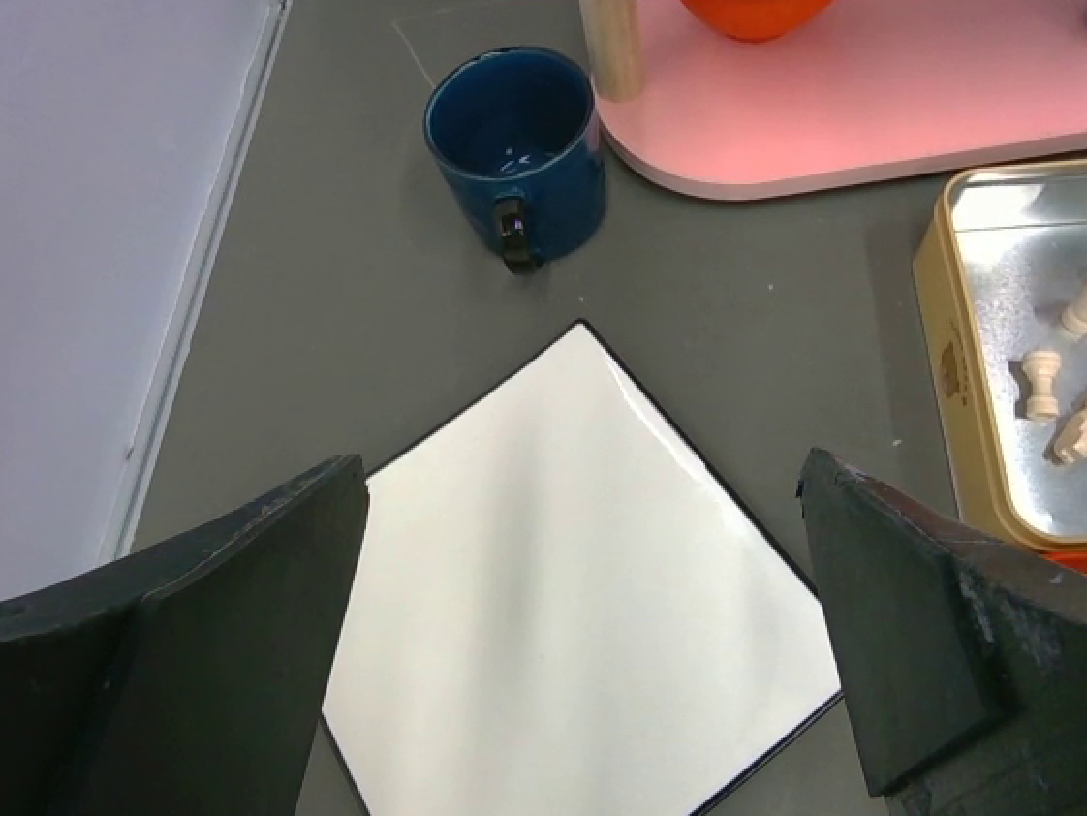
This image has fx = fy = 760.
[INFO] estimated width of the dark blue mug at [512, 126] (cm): 8.2
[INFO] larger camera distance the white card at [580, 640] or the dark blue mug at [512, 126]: dark blue mug
